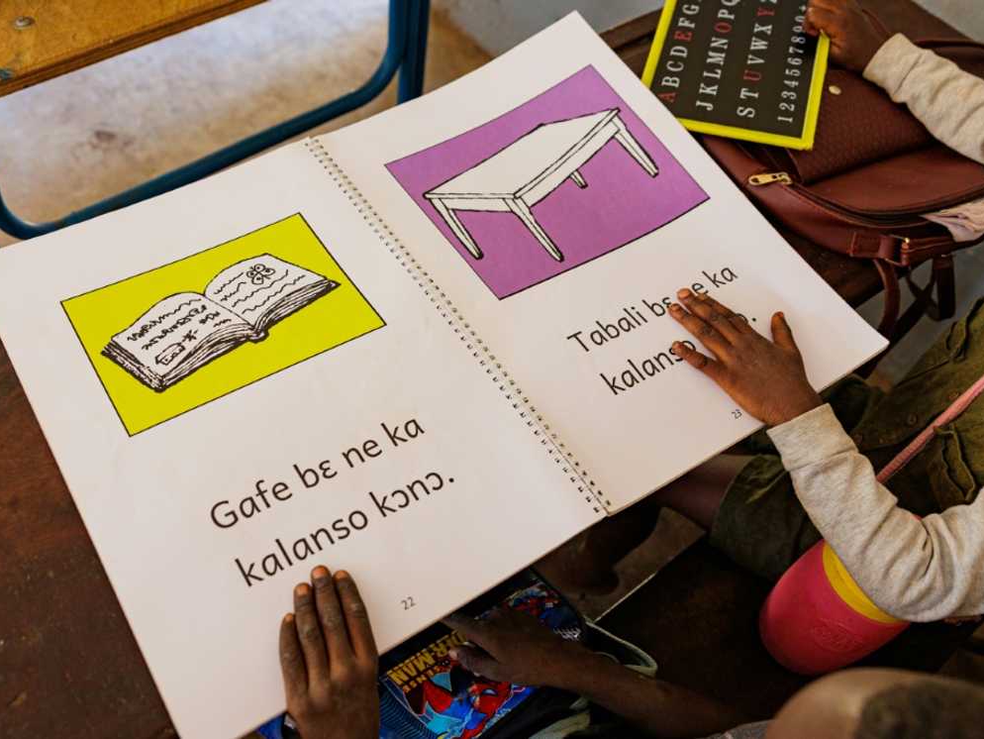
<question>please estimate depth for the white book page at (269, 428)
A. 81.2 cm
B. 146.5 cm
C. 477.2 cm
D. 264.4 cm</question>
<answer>A</answer>
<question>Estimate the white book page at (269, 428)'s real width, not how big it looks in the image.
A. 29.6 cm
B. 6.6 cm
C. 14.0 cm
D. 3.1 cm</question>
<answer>A</answer>
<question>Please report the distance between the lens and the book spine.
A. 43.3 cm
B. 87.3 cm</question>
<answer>B</answer>
